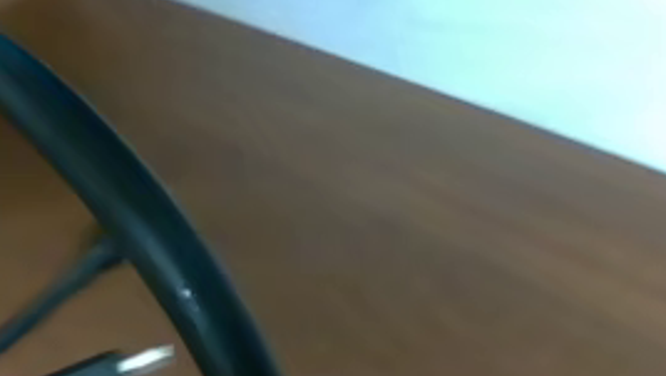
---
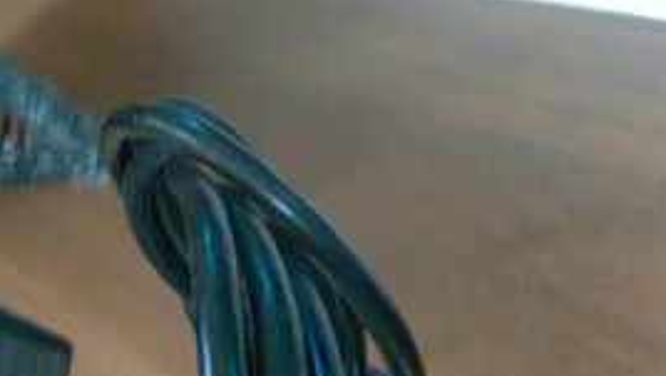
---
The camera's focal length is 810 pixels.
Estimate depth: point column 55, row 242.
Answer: 27.4 inches
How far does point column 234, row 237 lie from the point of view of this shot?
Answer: 3.8 inches
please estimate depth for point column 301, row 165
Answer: 25.9 inches
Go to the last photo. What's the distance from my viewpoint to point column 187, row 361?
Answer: 22.2 inches
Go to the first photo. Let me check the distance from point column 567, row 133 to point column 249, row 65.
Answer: 12.8 inches
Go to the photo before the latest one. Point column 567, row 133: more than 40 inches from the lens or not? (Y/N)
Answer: N
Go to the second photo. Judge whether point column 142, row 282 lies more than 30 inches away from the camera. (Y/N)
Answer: N
